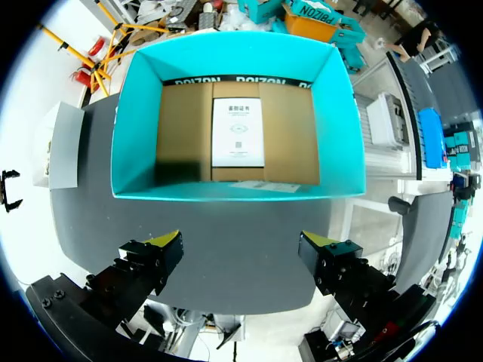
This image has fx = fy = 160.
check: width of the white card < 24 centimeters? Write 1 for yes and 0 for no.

1

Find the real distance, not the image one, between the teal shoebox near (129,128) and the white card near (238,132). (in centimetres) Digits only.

22.9

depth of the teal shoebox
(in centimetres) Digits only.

22.6

